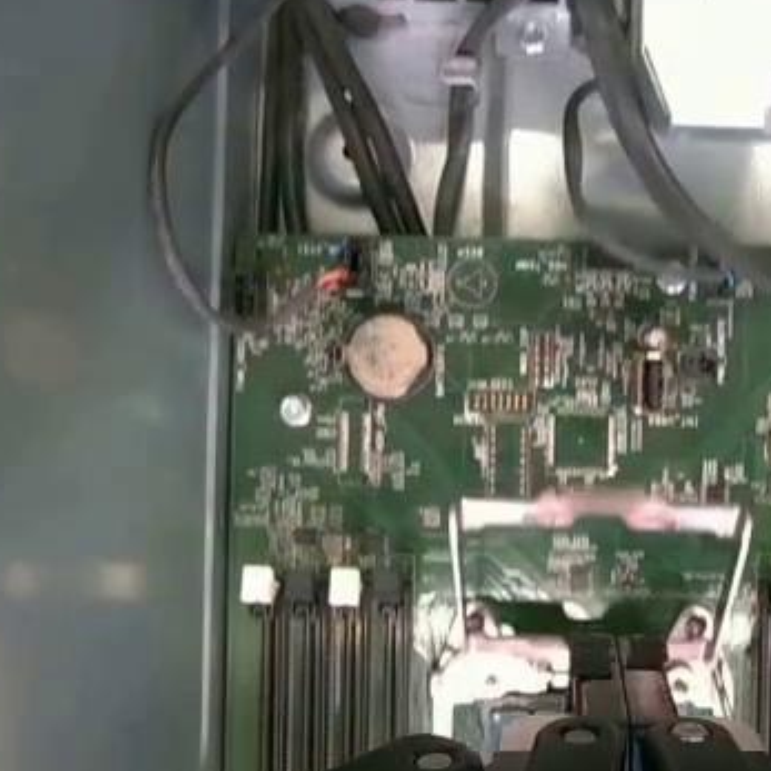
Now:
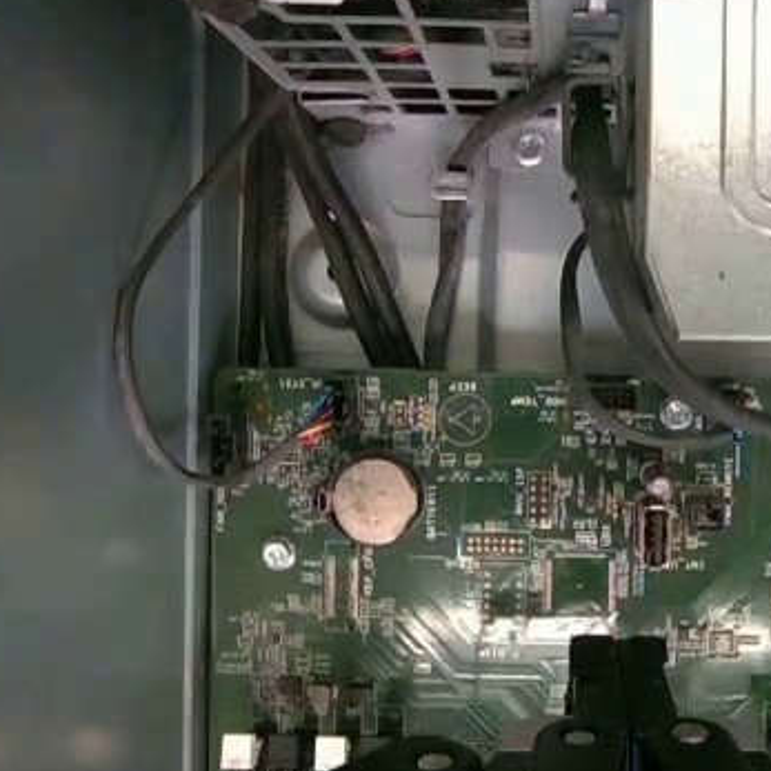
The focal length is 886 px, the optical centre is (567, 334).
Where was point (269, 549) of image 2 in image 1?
[287, 406]
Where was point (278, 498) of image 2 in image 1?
[296, 358]
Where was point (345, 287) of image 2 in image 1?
[360, 164]
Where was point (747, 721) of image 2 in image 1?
[741, 571]
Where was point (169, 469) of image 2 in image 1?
[196, 304]
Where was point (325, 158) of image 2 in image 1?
[342, 40]
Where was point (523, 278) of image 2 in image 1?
[527, 158]
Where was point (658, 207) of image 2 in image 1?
[651, 0]
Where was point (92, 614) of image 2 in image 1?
[126, 422]
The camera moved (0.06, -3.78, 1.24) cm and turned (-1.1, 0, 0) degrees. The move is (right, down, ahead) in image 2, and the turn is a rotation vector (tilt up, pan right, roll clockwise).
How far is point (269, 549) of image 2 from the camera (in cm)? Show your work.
Same point in image 1: (287, 406)
Lens distortion: small
With the camera's turn undone = (287, 406) rotated by (1.1, 0, 0) degrees = (287, 389)
Shift in y = 389 - 549 = -160 px
Pixels from centre = 389 - 334 = 55 px
Depth = (focal length * move down - pixels from centre * move ahead) / shift = (886 * (-3.78) - 55 * 1.24) / (-160) = (-3349.08 - 68.2) / (-160) = -3417.28 / (-160) = 21.4 cm
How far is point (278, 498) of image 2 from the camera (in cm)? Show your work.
Same point in image 1: (296, 358)
Lens distortion: small
With the camera's turn undone = (296, 358) rotated by (1.1, 0, 0) degrees = (296, 341)
Shift in y = 341 - 498 = -157 px
Pixels from centre = 341 - 334 = 7 px
Depth = (focal length * move down - pixels from centre * move ahead) / shift = (886 * (-3.78) - 7 * 1.24) / (-157) = (-3349.08 - 8.68) / (-157) = -3357.76 / (-157) = 21.4 cm
